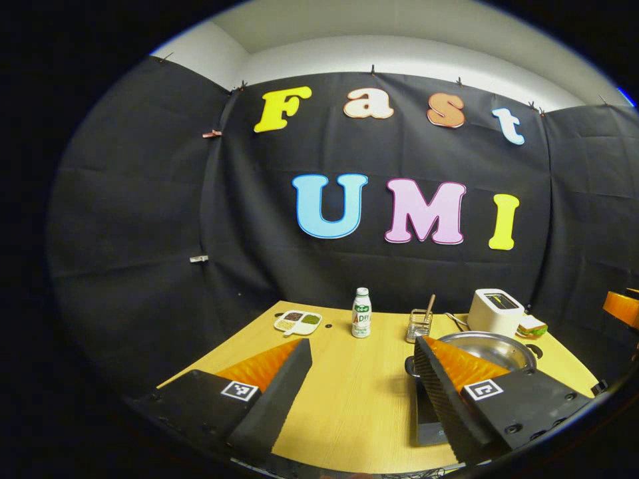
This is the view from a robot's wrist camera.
1. how far between the spot at pixel (415,243) and the bottle at (361,313)
Tell me briefly.
Straight line: 448 millimetres.
2. distance from camera to the bottle at (361,313)? Tell me briefly.
Looks like 631 millimetres.
3. the depth at the spot at pixel (239,302)? Tell me briefly.
Depth: 1019 millimetres.
4. The spot at pixel (516,233): less than 400 millimetres from camera?
no
5. Could you work out the distance between the spot at pixel (317,185) and the spot at pixel (239,302)? Tell me briefly.
Estimated: 765 millimetres.
6. Which has the larger depth value, the spot at pixel (317,185) or the spot at pixel (406,375)? Answer in a sentence.
That's the spot at pixel (317,185).
